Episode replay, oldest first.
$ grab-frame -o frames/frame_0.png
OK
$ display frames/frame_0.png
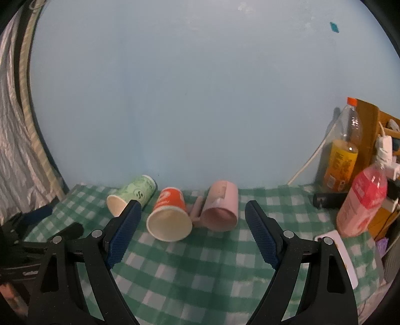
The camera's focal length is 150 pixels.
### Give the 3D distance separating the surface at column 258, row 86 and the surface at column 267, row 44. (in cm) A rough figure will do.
Approx. 10 centimetres

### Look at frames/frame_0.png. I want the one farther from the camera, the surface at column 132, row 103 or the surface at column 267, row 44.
The surface at column 132, row 103

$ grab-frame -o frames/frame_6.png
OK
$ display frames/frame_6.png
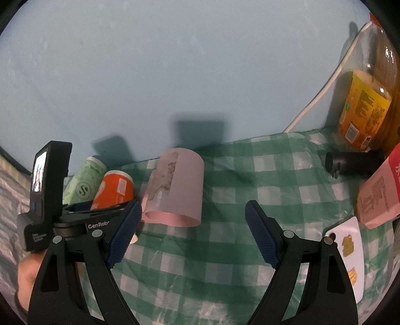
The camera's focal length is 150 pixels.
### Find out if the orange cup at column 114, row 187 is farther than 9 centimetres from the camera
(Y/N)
Y

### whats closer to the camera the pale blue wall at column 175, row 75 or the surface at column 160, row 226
The pale blue wall at column 175, row 75

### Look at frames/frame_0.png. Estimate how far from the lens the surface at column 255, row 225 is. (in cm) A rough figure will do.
Approx. 9 centimetres

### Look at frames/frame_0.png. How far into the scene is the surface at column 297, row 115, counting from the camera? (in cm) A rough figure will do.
Approx. 29 centimetres

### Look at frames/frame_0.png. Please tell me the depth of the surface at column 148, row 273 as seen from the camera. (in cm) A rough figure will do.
Approx. 22 centimetres

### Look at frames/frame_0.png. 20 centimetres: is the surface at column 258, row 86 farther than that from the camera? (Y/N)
Y

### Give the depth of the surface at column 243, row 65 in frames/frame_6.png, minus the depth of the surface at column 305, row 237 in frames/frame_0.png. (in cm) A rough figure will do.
-7 centimetres

